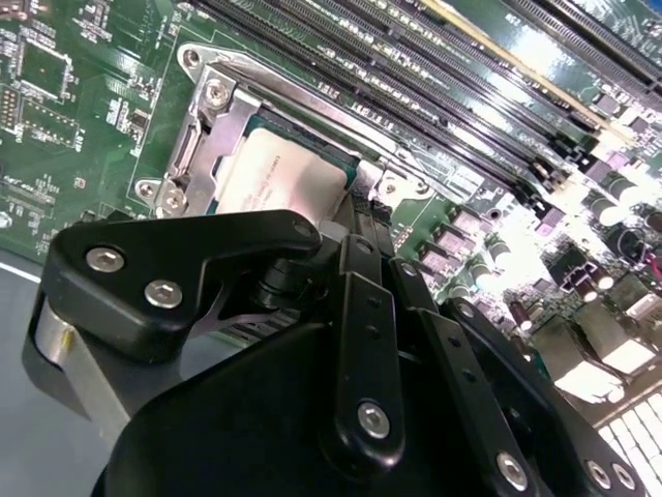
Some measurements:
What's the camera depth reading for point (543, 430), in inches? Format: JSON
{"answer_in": 3}
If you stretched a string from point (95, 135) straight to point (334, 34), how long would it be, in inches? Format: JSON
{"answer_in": 4}
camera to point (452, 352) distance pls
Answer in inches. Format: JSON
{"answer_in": 3}
